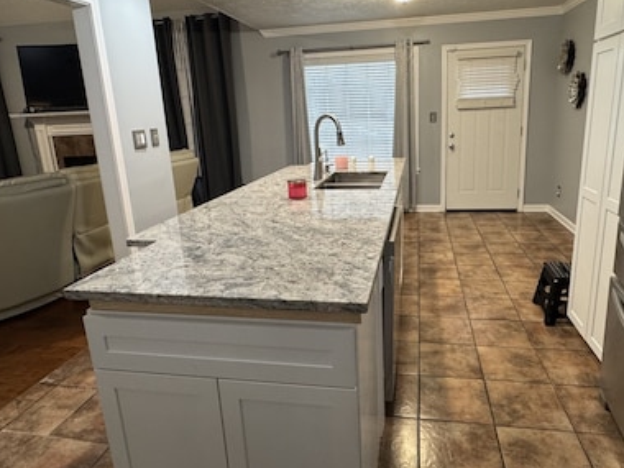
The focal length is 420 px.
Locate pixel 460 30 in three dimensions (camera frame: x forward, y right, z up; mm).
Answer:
(4658, 1733, 2364)

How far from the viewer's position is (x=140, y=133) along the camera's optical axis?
2.91 metres

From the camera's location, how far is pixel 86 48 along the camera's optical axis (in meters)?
2.55

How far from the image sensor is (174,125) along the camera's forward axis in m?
5.32

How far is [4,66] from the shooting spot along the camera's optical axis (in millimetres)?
5620

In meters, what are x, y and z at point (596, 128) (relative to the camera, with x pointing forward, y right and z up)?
(2.00, 1.44, 0.53)

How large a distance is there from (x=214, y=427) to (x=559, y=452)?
1359 millimetres

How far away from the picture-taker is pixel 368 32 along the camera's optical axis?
4.90m

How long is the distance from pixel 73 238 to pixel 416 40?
4051 millimetres

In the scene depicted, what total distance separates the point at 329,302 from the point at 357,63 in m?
4.71

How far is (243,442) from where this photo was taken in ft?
3.80

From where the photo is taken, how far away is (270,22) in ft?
15.5

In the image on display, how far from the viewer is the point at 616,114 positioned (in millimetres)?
1808

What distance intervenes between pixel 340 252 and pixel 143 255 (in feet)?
2.07

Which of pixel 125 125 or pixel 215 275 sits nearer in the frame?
pixel 215 275

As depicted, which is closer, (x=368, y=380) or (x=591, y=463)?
(x=368, y=380)

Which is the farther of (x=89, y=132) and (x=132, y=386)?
(x=89, y=132)

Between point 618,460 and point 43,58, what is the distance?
6.46 m

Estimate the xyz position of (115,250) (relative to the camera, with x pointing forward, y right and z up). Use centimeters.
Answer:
(282, -124, -9)

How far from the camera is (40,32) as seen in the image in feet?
17.7

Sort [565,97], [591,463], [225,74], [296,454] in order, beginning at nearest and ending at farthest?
[296,454]
[591,463]
[565,97]
[225,74]

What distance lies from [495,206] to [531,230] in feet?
2.94

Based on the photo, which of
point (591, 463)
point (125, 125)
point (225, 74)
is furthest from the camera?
point (225, 74)
